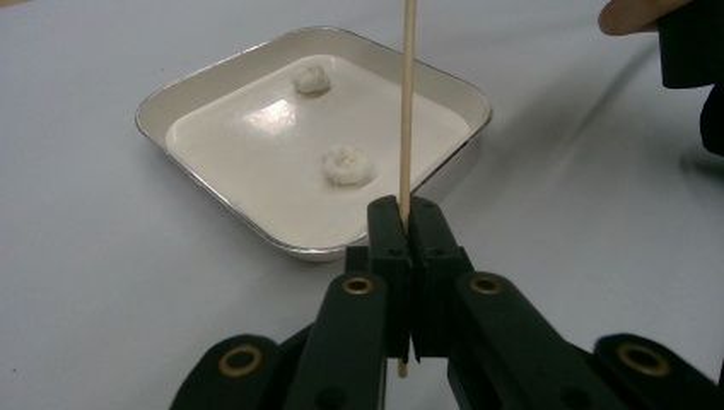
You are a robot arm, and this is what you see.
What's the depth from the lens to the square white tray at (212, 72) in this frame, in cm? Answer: Maybe 22.0 centimeters.
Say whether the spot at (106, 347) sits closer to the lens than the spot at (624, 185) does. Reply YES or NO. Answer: YES.
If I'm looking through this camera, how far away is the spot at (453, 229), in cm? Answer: That's 17.0 centimeters.
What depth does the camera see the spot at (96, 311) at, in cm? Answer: The spot at (96, 311) sits about 13.9 centimeters away.
